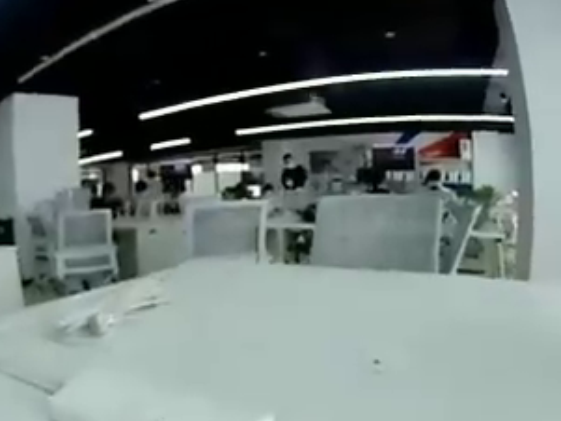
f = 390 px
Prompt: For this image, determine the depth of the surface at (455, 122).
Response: Somewhere near 183.4 in.

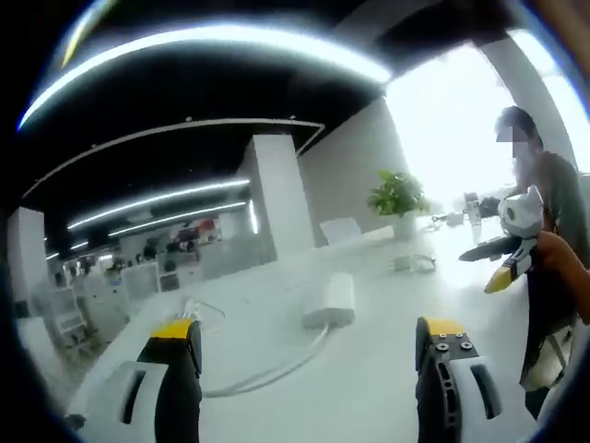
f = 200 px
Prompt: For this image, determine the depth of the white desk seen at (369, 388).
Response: Somewhere near 5.6 in.

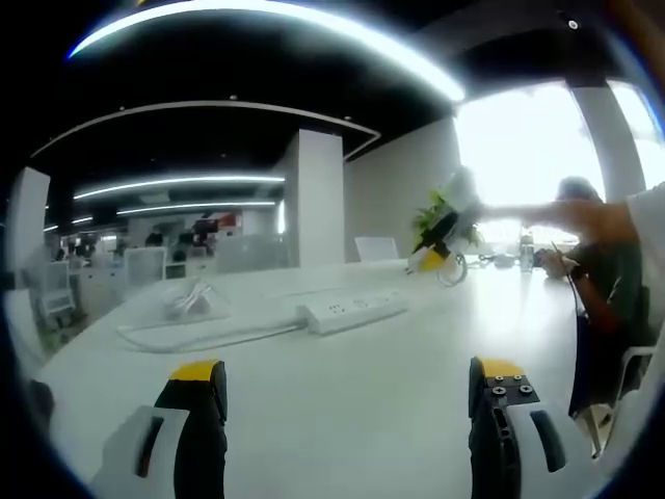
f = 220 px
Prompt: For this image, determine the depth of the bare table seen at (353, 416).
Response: Somewhere near 5.4 in.

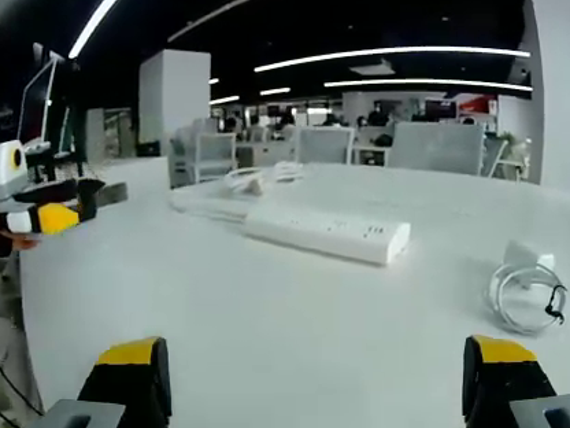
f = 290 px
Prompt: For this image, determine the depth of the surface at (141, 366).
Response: Somewhere near 3.1 in.

